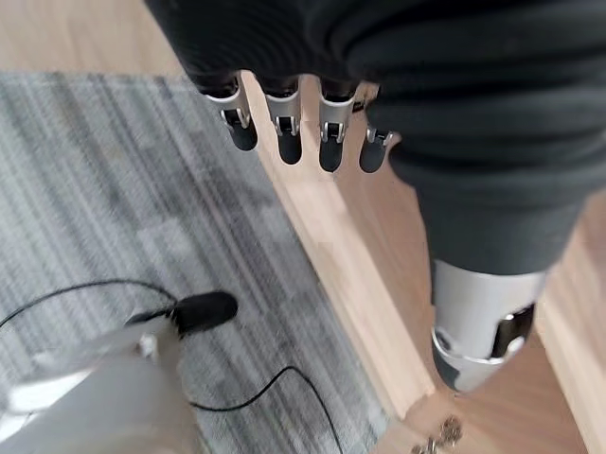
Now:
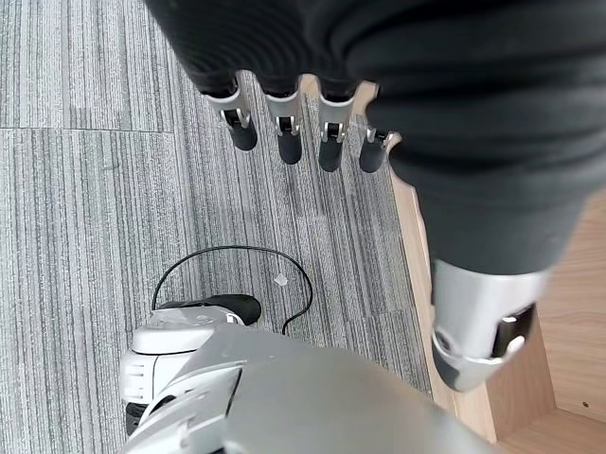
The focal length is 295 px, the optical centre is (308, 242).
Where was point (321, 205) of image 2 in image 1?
[167, 207]
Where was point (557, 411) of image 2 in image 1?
hidden
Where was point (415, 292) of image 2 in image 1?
[314, 267]
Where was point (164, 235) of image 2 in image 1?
out of view
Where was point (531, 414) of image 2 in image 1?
hidden
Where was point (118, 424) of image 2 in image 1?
out of view
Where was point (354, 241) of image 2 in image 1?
[224, 235]
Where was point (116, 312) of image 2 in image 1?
out of view
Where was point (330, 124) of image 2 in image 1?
on the gripper
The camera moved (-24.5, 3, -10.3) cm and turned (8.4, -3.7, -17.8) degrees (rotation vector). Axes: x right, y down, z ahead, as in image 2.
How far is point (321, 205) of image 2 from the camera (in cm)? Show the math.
In image 1: (167, 207)
Lens distortion: small
Without the rotation = (167, 207) rotated by (-8.4, 3.7, 17.8) degrees = (202, 213)
Disparity in x = 202 − 321 = -119 px
Pixels from centre = 202 − 308 = -106 px
Depth = (focal length × move right − pixels from centre × move ahead) / disparity = (295 × (-24.5) − (-106) × (-10.3)) / (-119) = (-7227.5 − 1091.8) / (-119) = -8319.3 / (-119) = 69.9 cm
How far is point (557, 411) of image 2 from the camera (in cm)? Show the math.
In image 1: hidden, so can't triangulate
Depth ≈ 74.0 cm
